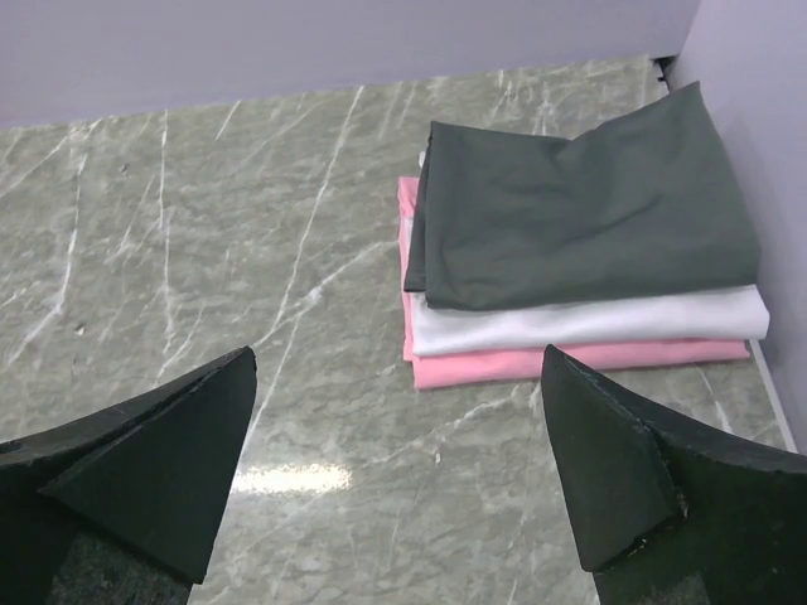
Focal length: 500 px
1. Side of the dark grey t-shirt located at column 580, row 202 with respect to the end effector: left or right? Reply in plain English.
My answer: right.
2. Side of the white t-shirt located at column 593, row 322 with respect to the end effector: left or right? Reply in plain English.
My answer: right.
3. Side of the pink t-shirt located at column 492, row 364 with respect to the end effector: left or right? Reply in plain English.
My answer: right.
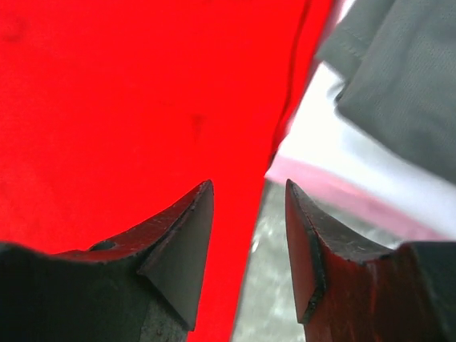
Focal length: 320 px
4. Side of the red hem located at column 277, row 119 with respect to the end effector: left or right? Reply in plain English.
My answer: right.
